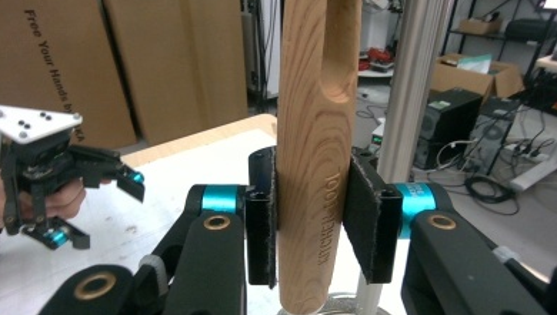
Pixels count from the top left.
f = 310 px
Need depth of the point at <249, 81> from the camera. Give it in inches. about 91.6 in
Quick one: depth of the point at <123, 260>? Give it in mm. about 423 mm
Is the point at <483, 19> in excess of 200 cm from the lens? yes
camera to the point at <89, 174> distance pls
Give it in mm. about 352 mm
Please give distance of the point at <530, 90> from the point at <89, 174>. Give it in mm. about 3007 mm
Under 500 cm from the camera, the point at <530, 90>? yes
